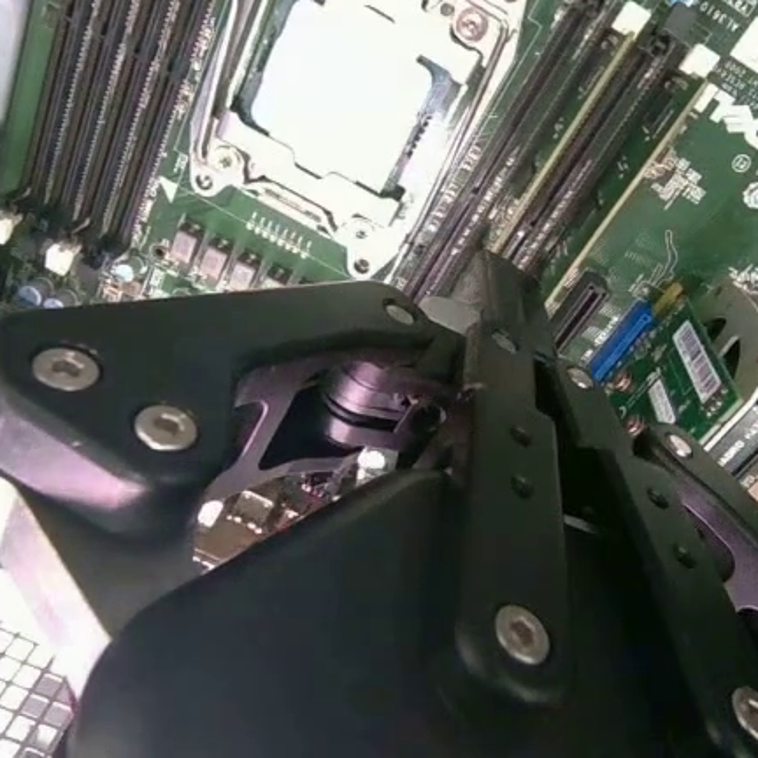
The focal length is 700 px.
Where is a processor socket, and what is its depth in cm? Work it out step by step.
Pixel: (355, 69)
Opposite edges: (211, 52), (470, 134)
Size in pixels = sqrt((470 - 211)^2 + (134 - 52)^2) = 272 px
Physical size: about 7.8 cm
Depth = focal length * physical size / size in pixels = 700 * 7.8 / 272 = 20.1 cm
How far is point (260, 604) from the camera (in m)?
0.064
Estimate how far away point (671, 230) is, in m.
0.215
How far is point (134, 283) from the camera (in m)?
0.237
